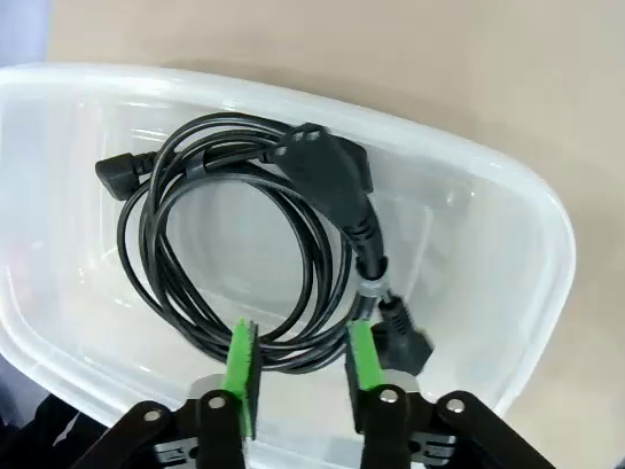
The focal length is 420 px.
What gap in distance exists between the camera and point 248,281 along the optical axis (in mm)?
293

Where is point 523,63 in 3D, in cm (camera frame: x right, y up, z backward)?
(12.6, 10.2, -21.2)

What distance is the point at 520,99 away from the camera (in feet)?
0.722

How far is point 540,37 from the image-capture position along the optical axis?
0.204 m

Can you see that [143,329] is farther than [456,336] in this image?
Yes

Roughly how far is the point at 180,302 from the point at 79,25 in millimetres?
234

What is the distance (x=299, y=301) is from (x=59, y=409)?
120.4 centimetres

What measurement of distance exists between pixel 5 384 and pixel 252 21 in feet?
8.046

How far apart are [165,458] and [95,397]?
18.6cm

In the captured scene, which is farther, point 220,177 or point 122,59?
point 122,59

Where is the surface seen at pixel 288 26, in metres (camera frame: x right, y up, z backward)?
(-0.014, 0.129, -0.237)

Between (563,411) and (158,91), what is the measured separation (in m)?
0.366

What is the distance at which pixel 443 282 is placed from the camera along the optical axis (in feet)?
0.873

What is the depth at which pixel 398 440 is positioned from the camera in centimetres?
8.6

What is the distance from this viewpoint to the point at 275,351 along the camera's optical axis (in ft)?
0.846

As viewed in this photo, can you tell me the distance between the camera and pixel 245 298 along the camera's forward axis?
11.75 inches

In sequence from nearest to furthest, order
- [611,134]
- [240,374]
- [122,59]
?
1. [240,374]
2. [611,134]
3. [122,59]

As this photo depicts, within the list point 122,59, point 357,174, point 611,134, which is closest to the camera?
point 357,174

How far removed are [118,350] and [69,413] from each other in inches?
43.27

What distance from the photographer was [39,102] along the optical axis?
22.1 centimetres

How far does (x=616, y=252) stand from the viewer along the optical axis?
234 mm

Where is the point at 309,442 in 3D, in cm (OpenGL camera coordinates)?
(-0.2, -13.4, -24.6)

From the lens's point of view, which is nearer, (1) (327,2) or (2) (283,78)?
(1) (327,2)
